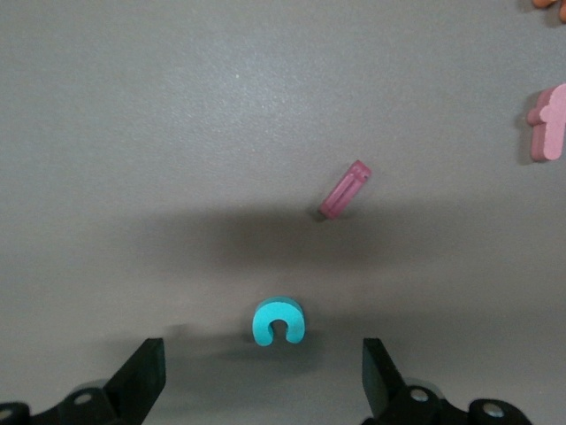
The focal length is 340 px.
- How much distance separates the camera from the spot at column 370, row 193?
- 15.7 cm
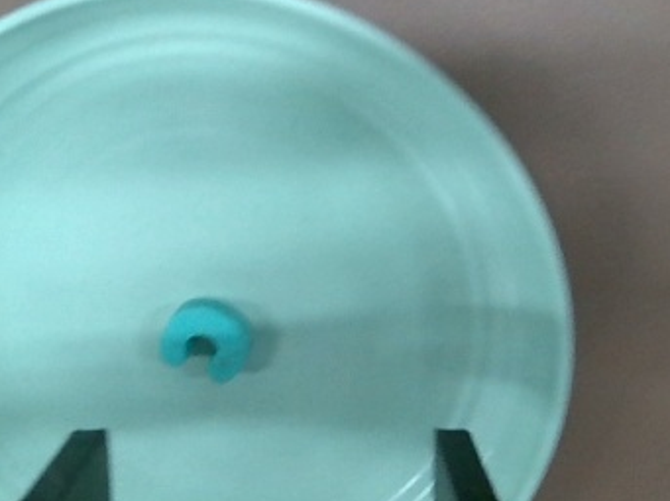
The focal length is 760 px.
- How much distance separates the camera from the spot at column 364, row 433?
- 23.0 cm
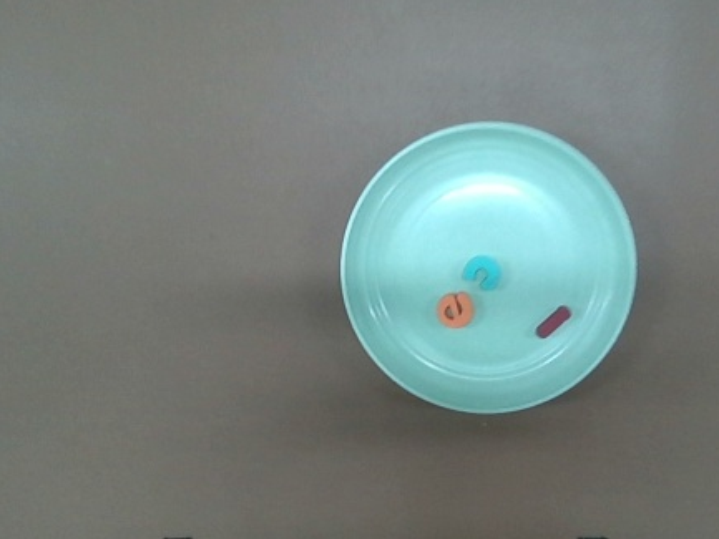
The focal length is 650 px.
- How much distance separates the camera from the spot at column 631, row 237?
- 40.6 cm
